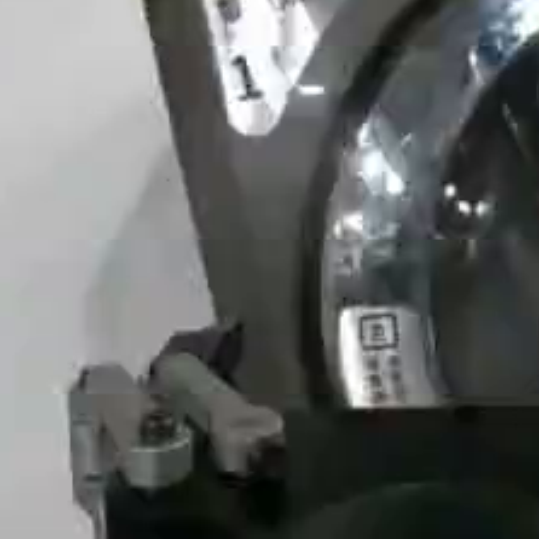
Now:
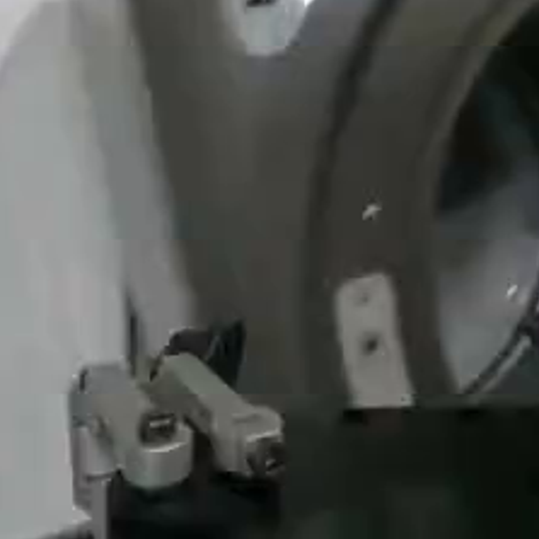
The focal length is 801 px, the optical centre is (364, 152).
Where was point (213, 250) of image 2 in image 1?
[227, 287]
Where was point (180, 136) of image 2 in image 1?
[201, 201]
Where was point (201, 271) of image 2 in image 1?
[221, 303]
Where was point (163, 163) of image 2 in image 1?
[193, 221]
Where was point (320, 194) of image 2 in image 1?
[303, 242]
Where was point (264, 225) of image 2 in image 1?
[261, 268]
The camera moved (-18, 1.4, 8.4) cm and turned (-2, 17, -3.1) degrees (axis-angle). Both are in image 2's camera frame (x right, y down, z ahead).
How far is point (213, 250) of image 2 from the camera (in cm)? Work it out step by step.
In image 1: (227, 287)
Lens distortion: small
Corrected for the turn = (227, 287) rotated by (2, -17, 3.1) degrees = (-45, 256)
Parallax in x = -45 - 213 = -258 px
Pixels from centre = -45 - 364 = -409 px
Depth = (focal length * move right - pixels from centre * move ahead) / parallax = (801 * (-18) - (-409) * 8.4) / (-258) = (-14418 - (-3435.6)) / (-258) = -10982.4 / (-258) = 42.6 cm
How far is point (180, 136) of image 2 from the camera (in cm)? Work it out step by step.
In image 1: (201, 201)
Lens distortion: small
Corrected for the turn = (201, 201) rotated by (2, -17, 3.1) degrees = (-72, 160)
Parallax in x = -72 - 180 = -252 px
Pixels from centre = -72 - 364 = -436 px
Depth = (focal length * move right - pixels from centre * move ahead) / parallax = (801 * (-18) - (-436) * 8.4) / (-252) = (-14418 - (-3662.4)) / (-252) = -10755.6 / (-252) = 42.7 cm
